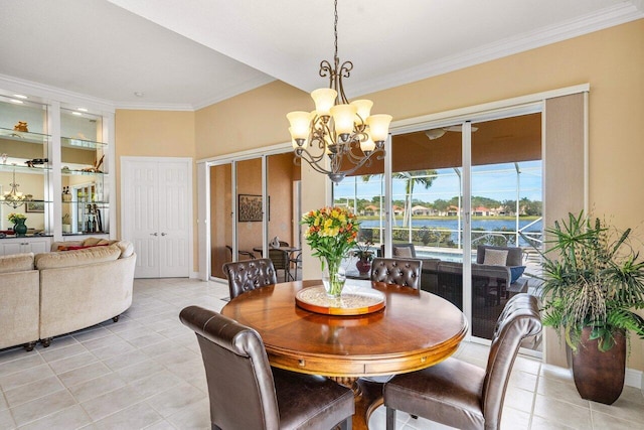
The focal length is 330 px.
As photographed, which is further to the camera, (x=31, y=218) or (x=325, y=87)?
(x=31, y=218)

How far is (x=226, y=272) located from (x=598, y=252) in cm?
276

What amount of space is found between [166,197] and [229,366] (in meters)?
5.83

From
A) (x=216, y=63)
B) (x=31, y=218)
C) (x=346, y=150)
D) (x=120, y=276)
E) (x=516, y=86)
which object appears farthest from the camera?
(x=31, y=218)

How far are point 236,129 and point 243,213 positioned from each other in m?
1.48

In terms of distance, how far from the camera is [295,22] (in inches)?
112

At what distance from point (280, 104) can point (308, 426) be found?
438 cm

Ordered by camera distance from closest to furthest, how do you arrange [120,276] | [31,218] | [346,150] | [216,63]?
[346,150]
[120,276]
[216,63]
[31,218]

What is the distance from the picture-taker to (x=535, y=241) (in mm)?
3092

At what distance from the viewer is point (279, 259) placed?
222 inches

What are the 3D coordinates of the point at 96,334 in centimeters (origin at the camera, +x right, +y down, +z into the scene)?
(-250, 133, 362)

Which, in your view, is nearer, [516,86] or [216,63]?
[516,86]

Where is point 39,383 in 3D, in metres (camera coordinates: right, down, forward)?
(-2.24, 1.33, 2.59)

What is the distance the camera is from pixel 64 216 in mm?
5727

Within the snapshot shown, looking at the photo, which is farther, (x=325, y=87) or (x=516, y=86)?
(x=325, y=87)

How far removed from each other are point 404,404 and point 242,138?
4.86 m

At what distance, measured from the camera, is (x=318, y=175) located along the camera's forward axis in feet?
14.8

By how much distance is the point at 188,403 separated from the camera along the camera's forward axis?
2330mm

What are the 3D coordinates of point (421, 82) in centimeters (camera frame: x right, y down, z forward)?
(113, -151, 371)

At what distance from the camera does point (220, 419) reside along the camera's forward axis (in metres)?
1.54

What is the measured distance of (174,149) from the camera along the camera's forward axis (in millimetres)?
6426

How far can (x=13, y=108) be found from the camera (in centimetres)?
532

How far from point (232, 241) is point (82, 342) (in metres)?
2.85
